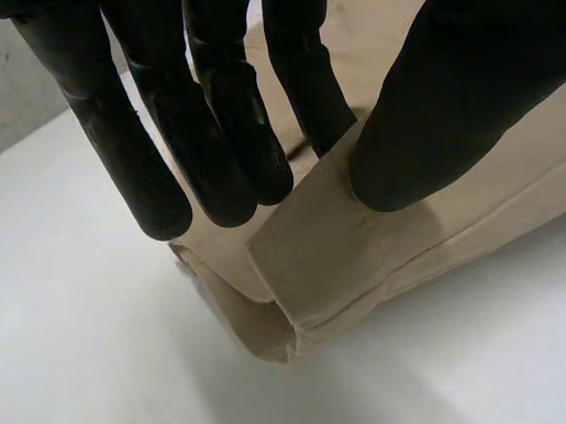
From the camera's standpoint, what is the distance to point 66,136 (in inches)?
23.17

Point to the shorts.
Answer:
(332, 249)

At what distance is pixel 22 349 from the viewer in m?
0.33

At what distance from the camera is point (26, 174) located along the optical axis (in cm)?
55.2

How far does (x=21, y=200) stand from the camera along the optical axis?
504 millimetres

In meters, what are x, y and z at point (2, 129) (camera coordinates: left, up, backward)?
(0.412, 0.122, -0.630)

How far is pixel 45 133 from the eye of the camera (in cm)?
62.8

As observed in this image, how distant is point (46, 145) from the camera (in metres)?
0.59

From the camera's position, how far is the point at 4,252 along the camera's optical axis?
43.5cm

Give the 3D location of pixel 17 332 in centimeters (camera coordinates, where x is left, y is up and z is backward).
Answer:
(21.9, -9.9, -34.5)

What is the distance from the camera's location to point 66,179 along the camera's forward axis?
0.50 metres
